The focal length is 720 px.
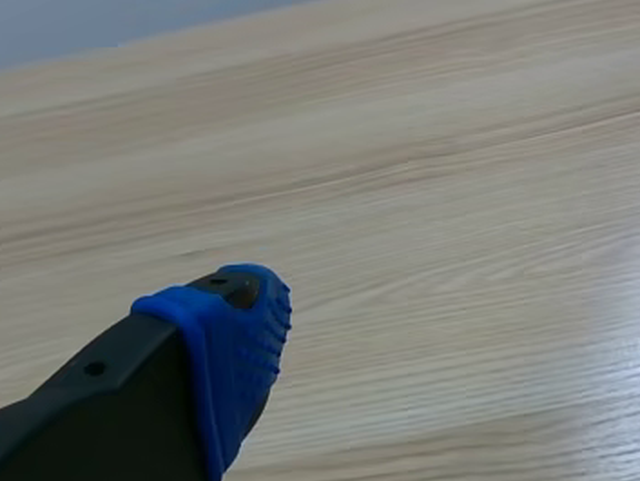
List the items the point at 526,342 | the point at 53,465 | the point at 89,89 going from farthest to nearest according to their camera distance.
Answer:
the point at 89,89, the point at 526,342, the point at 53,465

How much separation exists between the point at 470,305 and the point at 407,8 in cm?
28.5

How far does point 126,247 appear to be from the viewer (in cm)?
43.9

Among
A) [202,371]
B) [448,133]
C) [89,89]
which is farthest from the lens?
[89,89]

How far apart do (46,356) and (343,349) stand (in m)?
0.164

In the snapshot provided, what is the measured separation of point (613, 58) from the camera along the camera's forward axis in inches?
17.31

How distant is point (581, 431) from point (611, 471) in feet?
0.069

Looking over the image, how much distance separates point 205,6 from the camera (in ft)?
2.253

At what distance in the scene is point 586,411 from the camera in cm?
29.3

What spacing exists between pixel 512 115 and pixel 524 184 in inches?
2.38

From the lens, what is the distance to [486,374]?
317 mm

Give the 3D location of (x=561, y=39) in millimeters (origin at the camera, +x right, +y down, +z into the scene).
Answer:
(162, -136, 468)

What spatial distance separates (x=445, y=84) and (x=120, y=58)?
0.273 metres

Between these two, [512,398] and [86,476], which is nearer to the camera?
[86,476]

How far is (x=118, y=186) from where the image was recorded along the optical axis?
0.480 m

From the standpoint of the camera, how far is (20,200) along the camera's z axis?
0.497 m

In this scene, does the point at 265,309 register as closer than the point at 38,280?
Yes

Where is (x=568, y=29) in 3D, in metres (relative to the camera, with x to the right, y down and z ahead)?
(0.169, -0.144, 0.472)

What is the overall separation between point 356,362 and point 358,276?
5.2 centimetres

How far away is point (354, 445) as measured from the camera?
312mm

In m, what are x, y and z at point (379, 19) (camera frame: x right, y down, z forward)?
(0.046, -0.166, 0.539)

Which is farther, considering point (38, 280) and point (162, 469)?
point (38, 280)

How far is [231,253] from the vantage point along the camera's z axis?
41.2 centimetres
